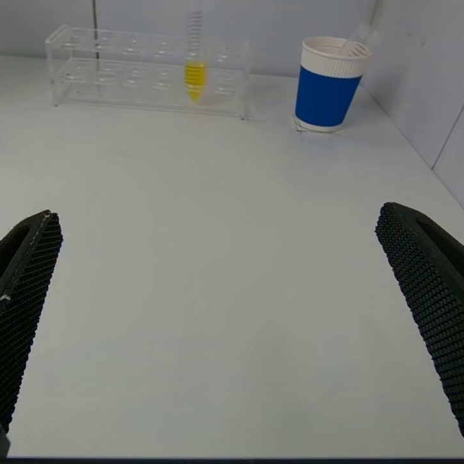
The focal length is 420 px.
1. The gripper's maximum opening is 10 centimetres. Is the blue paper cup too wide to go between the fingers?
No
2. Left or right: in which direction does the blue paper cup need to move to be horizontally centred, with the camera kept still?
Left
